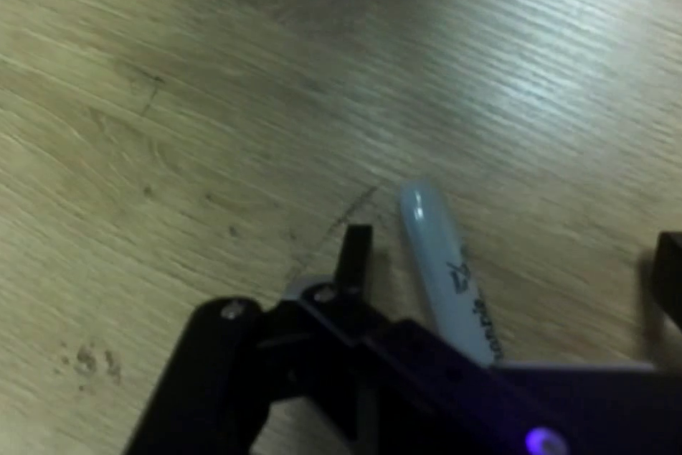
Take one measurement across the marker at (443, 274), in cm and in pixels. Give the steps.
Actual size ≈ 1.5 cm
Edges: (421, 283), (468, 266)
Apparent size = √((468 - 421)² + (283 - 266)²) = 50 px
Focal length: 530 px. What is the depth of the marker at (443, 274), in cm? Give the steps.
Distance = focal length · actual size / apparent size = 530 · 1.5 / 50 = 15.9 cm
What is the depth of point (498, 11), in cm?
17.9
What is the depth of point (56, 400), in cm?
18.1
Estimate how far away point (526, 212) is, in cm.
17.1
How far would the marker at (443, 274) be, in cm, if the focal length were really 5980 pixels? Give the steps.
Distance = focal length · actual size / apparent size = 5980 · 1.5 / 50 = 179.4 cm
